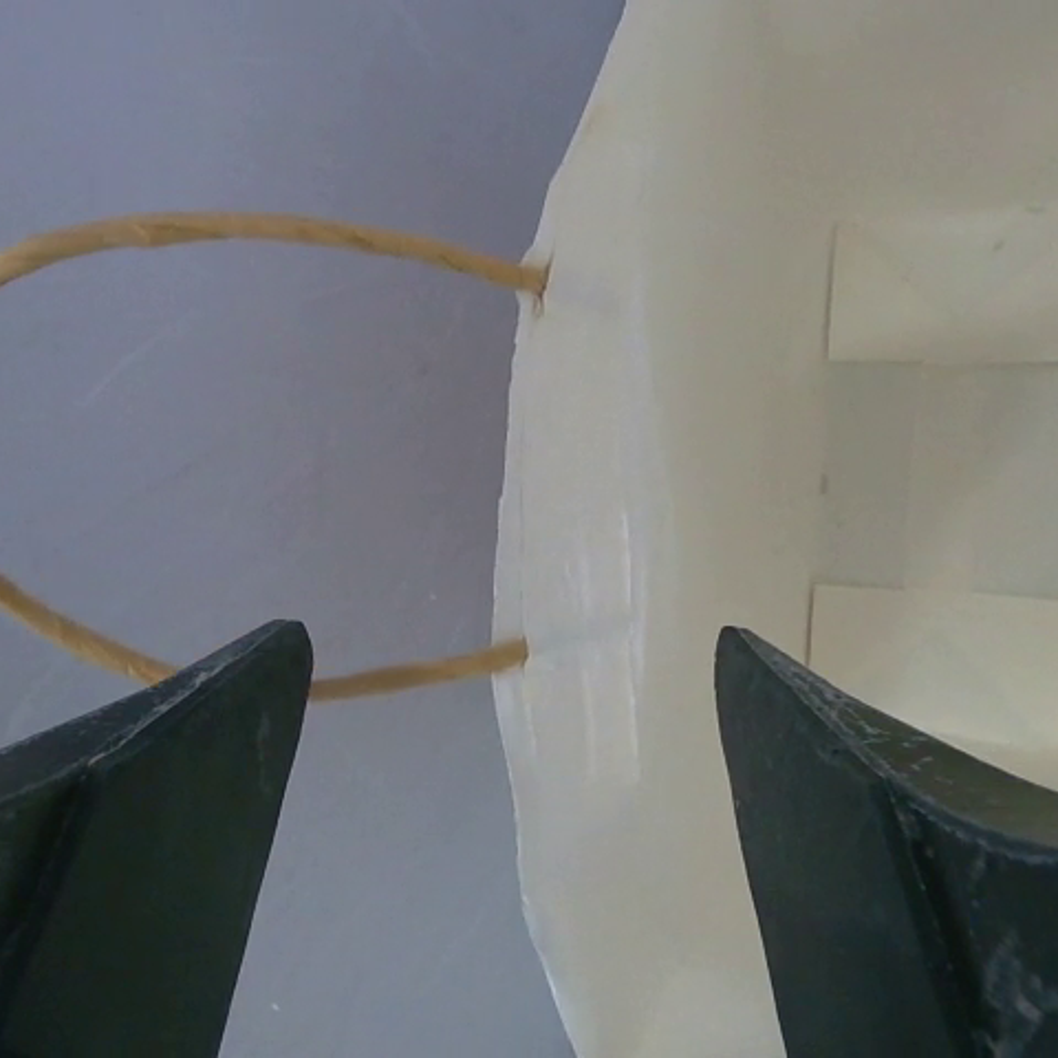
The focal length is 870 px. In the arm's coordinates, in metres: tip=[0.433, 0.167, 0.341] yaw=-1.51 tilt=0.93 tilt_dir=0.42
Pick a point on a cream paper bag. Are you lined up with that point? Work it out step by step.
Cream paper bag: at (882, 373)
Going straight down, the gripper lands at: (835, 557)
Error right in the image ≈ 0.023 m
Error up in the image ≈ 0.092 m
Image right, in the arm's axes = (cos(yaw), sin(yaw)) = (cos(-1.51), sin(-1.51)) = (0.061, -0.998)
Image up, in the arm's axes = (-sin(yaw), cos(yaw)) = (0.998, 0.061)
Move = error right * image right + error up * image up = 0.023 * (0.061, -0.998) + 0.092 * (0.998, 0.061) = (0.093, -0.017) m
Target = tip + move = (0.433, 0.167) + (0.093, -0.017) = (0.526, 0.150) m
Distance to move = sqrt(0.093^2 + (-0.017)^2) = 0.095 m
Lined up (within 0.02 m)? 0.095 >= 0.02, so no
